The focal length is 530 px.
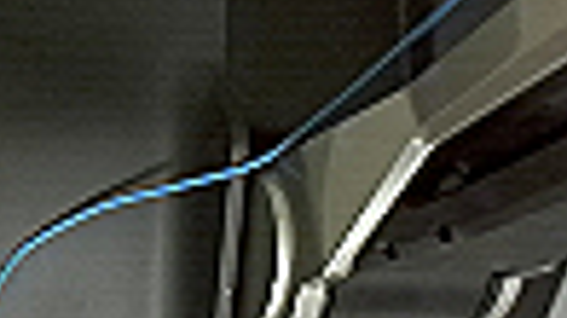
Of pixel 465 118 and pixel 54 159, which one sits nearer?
pixel 465 118

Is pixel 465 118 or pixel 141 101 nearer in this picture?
pixel 465 118

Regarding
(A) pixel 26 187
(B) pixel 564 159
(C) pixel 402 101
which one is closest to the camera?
(B) pixel 564 159

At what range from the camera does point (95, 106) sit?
0.324 metres

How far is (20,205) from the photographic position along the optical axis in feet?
0.995

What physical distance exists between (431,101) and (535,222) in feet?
0.211

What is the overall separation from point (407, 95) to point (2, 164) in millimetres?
233

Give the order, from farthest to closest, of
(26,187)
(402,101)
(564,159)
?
(26,187) → (402,101) → (564,159)

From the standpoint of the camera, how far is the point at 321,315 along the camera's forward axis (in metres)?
0.306

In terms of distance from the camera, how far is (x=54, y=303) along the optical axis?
0.309m

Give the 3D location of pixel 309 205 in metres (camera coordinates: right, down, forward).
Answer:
(0.014, 0.027, 0.304)

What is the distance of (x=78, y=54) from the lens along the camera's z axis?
0.322 meters

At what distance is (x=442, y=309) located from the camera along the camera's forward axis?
350 mm

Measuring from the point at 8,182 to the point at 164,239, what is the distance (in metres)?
0.101

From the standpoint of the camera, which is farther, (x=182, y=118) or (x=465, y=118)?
(x=182, y=118)

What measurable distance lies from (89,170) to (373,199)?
17.4 cm

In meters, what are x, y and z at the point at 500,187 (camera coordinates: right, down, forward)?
(0.083, 0.011, 0.211)

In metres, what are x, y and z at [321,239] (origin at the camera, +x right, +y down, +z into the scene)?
(0.020, 0.045, 0.296)

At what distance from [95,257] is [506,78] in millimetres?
248

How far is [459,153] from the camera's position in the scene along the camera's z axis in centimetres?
23.6

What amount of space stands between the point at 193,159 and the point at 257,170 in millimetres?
49

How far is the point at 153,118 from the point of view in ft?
1.109

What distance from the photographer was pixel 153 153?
337mm
